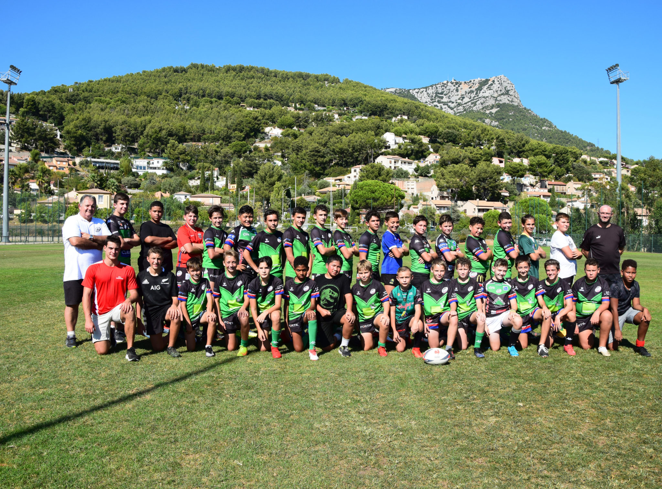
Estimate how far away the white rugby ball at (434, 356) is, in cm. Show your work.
Endpoints: (422, 357), (449, 357)
True size ≈ 31.5 cm
Size in pixels = 449 − 422 = 27 px
Focal length ≈ 480 px
Distance from the camera = focal length × true size ÷ size in pixels = 480 × 31.5 ÷ 27 = 560.0 cm
